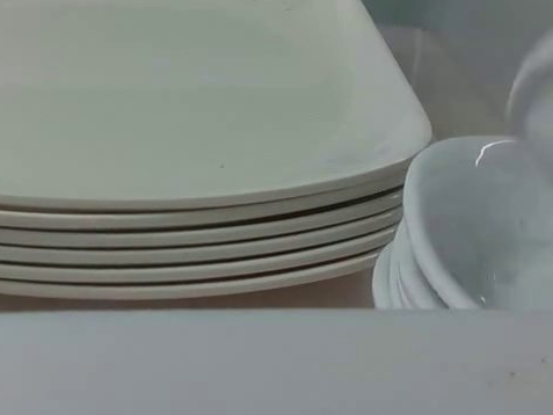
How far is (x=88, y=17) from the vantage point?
48.4cm

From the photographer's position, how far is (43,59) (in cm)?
45.1

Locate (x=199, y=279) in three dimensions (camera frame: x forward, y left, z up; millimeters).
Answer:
(350, 26, -24)

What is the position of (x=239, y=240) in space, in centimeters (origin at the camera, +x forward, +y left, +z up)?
(34.8, 1.2, -1.1)

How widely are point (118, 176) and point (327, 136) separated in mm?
87

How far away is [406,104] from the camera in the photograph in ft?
1.356

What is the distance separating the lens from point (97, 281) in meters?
0.341

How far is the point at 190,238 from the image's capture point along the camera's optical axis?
0.341 meters

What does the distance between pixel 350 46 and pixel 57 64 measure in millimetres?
127

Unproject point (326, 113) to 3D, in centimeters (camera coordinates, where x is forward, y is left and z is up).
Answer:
(43.3, -2.0, 3.9)

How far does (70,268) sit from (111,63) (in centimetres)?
14.4

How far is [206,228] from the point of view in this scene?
0.342 m

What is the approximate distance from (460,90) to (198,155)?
20.0cm

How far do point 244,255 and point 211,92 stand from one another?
0.117m

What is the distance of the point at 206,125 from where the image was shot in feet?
1.384

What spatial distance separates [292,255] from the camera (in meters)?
0.354

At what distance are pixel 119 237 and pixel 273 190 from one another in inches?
2.06

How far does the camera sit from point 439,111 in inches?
21.24
